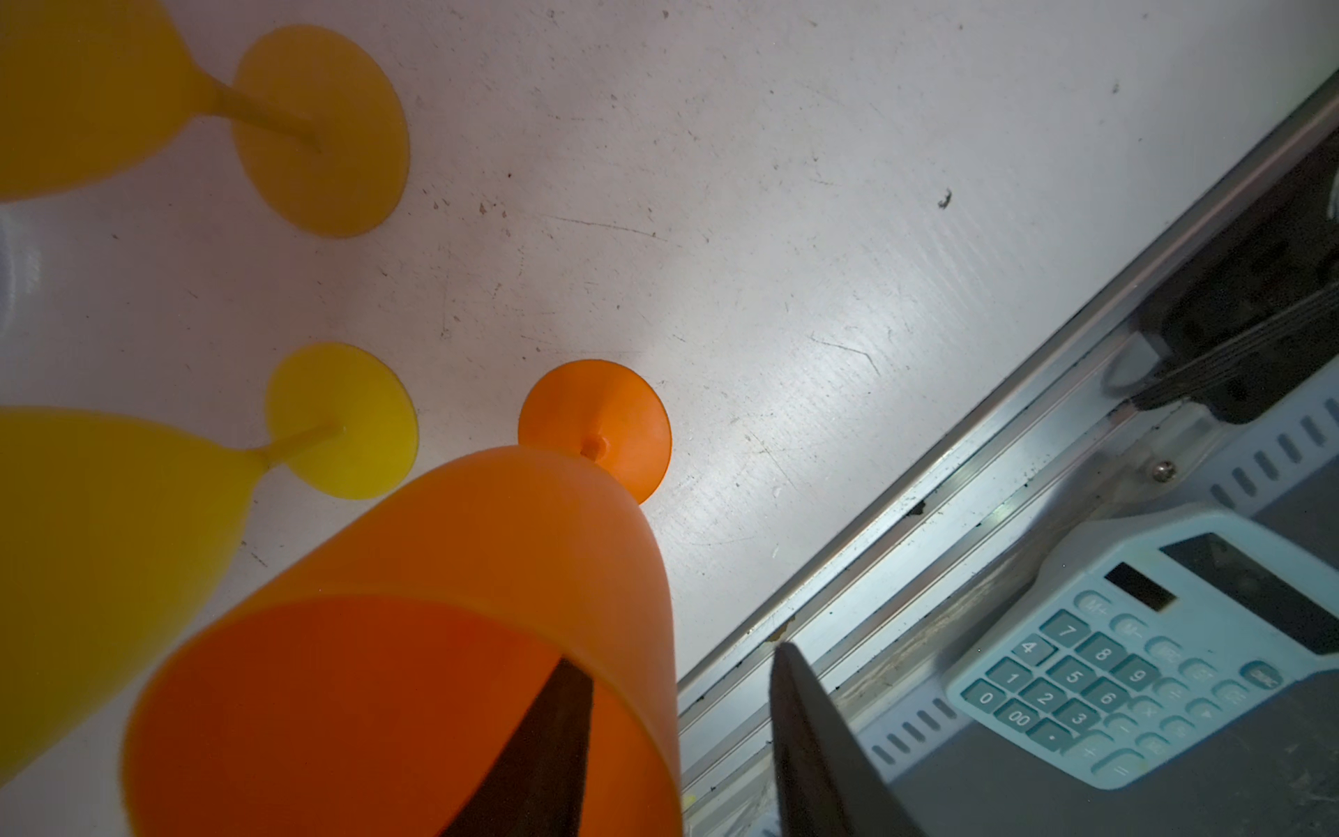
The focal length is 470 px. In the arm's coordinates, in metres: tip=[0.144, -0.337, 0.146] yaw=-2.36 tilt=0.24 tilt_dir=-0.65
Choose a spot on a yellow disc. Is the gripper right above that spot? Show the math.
Yellow disc: at (332, 184)
Spot straight below the gripper: (678, 454)
Gap right in the image ≈ -0.150 m
Gap up in the image ≈ 0.115 m
Image right, in the arm's axes = (cos(yaw), sin(yaw)) = (cos(-2.36), sin(-2.36)) = (-0.710, -0.704)
Image up, in the arm's axes = (-sin(yaw), cos(yaw)) = (0.704, -0.710)
Move = gap right × image right + gap up × image up = -0.150 × (-0.710, -0.704) + 0.115 × (0.704, -0.710) = (0.187, 0.024) m
New position = tip + move = (0.144, -0.337) + (0.187, 0.024) = (0.331, -0.313) m
Length of the move = √(0.187² + 0.024²) = 0.189 m
Lined up (within 0.02 m)? 0.189 ≥ 0.02, so no
